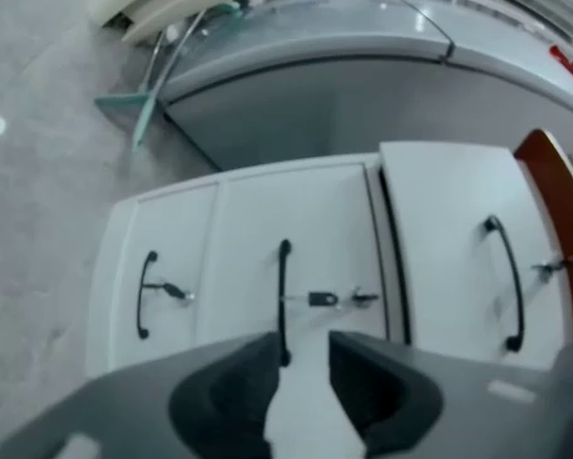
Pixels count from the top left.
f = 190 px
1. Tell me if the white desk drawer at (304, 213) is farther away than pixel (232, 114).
No
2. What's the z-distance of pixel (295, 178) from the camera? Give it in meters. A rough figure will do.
Approximately 0.22 meters
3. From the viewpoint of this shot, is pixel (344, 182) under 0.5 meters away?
Yes
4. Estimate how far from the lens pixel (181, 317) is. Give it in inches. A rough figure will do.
Approximately 8 inches
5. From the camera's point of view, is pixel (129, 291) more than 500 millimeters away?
No
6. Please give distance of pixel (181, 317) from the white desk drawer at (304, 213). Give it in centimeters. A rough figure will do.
Approximately 19 centimeters
